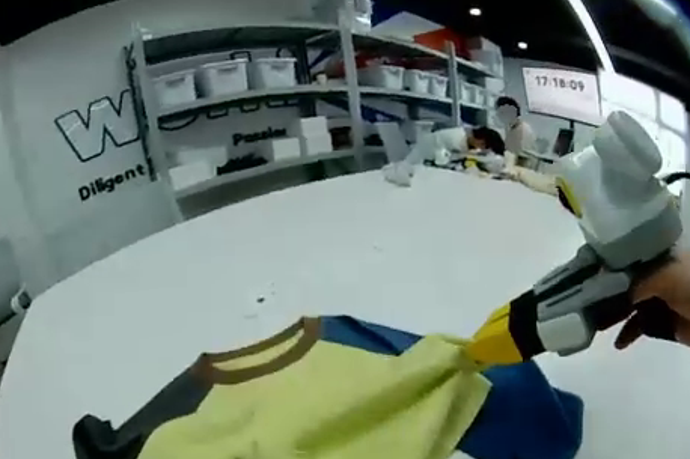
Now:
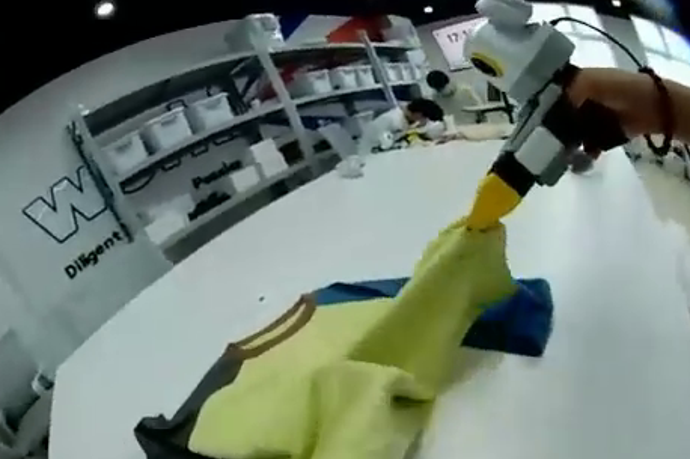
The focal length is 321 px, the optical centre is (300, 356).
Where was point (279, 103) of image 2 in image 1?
[345, 85]
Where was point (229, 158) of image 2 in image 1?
[276, 124]
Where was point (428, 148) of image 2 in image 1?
[483, 179]
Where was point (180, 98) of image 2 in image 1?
[247, 50]
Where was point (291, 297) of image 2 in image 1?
[291, 313]
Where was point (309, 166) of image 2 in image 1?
[354, 156]
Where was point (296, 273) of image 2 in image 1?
[306, 280]
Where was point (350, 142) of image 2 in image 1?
[402, 146]
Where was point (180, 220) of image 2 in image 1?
[207, 171]
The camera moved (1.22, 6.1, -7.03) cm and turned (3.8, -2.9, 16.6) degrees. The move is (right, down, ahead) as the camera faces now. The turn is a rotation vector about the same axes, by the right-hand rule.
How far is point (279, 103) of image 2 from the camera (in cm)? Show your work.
Match in image 1: (345, 85)
Lens distortion: too large to triangulate
Depth by eye ≈ 191.8 cm
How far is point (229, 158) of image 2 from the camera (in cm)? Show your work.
Match in image 1: (276, 124)
Lens distortion: too large to triangulate
Depth by eye ≈ 247.5 cm
